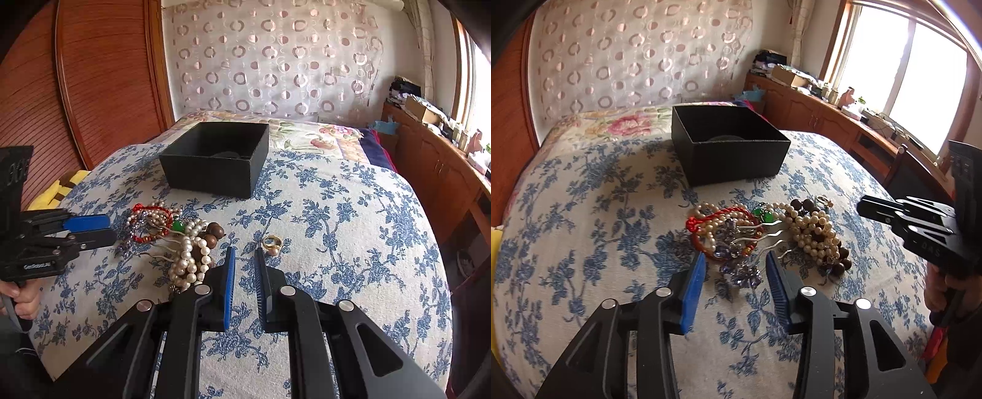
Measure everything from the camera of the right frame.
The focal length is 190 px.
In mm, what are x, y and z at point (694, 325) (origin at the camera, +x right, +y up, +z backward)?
(-30, -84, -115)

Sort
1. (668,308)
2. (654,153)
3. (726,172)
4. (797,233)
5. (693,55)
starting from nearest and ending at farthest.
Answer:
1. (668,308)
2. (797,233)
3. (726,172)
4. (654,153)
5. (693,55)

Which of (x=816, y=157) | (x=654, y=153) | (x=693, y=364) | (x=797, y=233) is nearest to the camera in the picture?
(x=693, y=364)

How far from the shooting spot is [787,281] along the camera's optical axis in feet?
0.28

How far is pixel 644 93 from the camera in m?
1.50

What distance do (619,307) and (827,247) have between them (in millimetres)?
176

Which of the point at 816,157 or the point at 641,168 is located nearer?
the point at 641,168

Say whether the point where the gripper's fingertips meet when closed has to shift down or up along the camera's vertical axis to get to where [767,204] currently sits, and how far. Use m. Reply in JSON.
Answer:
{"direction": "up", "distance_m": 0.040}

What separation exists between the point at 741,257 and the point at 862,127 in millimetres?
1361

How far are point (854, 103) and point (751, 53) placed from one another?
4.295 feet

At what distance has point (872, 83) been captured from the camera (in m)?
1.14

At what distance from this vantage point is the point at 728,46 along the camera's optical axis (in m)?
1.46

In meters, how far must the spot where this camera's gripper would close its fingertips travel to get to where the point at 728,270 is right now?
0.03

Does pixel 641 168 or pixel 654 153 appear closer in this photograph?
pixel 641 168

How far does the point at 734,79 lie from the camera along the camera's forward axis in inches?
71.13

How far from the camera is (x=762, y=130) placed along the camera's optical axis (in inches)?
10.31

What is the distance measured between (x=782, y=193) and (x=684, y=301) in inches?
7.63

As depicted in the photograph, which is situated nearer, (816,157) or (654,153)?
(654,153)

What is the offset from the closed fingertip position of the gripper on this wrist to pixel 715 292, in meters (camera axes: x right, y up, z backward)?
(-0.016, -0.030, -0.006)

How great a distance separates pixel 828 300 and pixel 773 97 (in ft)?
6.51

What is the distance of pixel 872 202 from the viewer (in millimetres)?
157

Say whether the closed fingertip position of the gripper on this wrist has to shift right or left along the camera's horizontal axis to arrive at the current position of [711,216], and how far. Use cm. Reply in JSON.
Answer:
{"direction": "left", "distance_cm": 2.3}

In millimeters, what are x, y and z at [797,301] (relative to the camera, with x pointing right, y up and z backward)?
(27, -41, -73)

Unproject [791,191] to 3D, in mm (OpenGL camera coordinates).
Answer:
(73, 22, -243)

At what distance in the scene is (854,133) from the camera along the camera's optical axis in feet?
3.49

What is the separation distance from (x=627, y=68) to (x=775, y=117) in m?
1.58

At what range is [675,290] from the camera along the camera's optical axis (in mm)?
78
